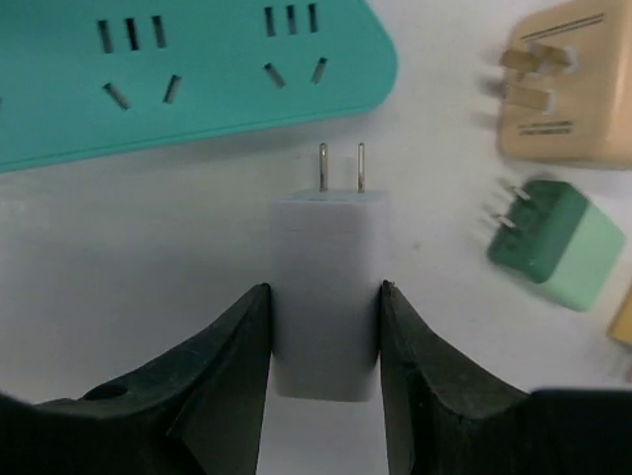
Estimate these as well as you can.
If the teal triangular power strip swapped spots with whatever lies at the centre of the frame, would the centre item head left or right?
left

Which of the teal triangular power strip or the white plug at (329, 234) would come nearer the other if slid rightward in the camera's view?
the teal triangular power strip

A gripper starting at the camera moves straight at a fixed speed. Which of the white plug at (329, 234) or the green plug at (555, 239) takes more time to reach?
the green plug

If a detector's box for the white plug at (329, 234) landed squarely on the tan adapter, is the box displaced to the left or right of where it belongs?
right

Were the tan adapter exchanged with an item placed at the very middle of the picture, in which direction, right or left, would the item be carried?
right

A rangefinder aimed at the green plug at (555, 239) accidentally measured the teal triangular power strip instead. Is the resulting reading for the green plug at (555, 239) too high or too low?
too low

